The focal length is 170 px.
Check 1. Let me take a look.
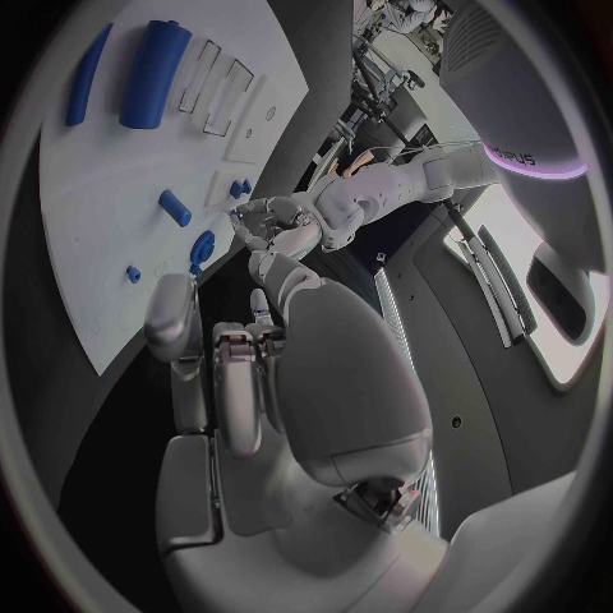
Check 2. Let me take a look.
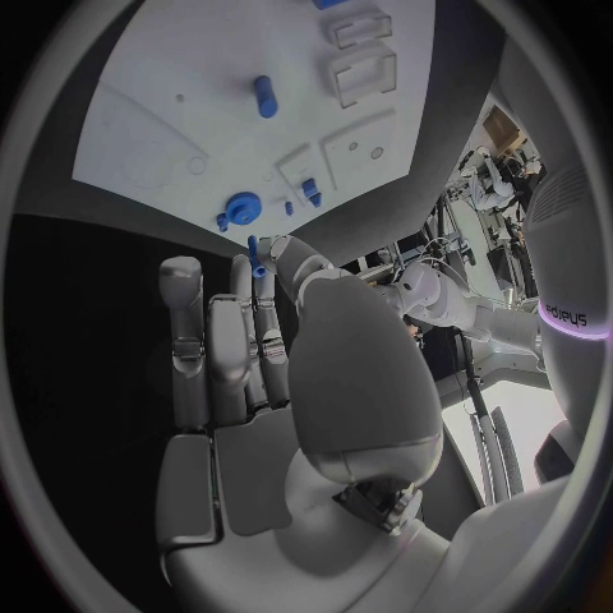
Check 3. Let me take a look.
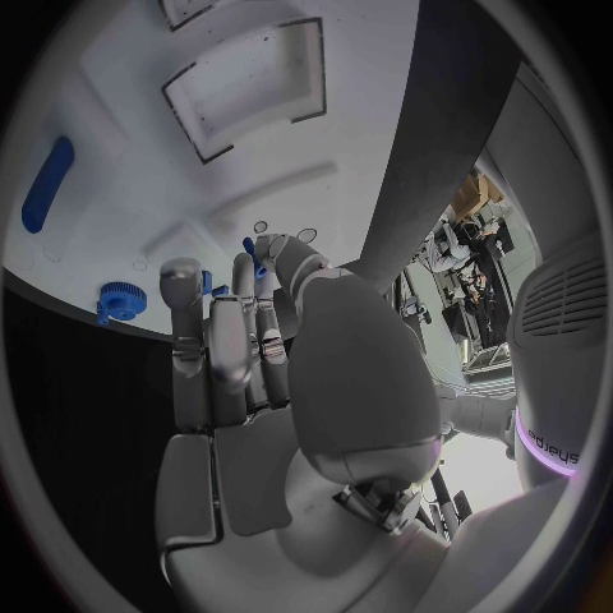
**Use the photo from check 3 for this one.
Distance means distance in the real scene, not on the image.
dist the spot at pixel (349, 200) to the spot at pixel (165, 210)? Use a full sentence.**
As the crow flies, the spot at pixel (349, 200) to the spot at pixel (165, 210) is 0.16 m.

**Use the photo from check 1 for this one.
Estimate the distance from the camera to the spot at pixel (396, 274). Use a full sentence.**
The distance from the camera to the spot at pixel (396, 274) is 2.59 m.

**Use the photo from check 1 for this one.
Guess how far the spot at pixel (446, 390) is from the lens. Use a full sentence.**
From where the picture was taken, the spot at pixel (446, 390) is about 1.14 m away.

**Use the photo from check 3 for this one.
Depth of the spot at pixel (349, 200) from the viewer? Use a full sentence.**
The distance between the lens and the spot at pixel (349, 200) is 0.15 m.

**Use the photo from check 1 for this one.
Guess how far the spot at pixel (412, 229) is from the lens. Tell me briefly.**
The depth of the spot at pixel (412, 229) is 2.53 m.

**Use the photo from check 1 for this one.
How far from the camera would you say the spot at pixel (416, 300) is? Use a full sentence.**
Along the camera's viewing axis, the spot at pixel (416, 300) is 1.95 m out.

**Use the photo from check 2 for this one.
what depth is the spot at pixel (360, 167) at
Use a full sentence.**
Looking through the camera, the spot at pixel (360, 167) is about 0.25 m away.

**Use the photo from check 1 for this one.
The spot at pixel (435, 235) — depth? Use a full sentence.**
The distance from the camera to the spot at pixel (435, 235) is 2.03 m.

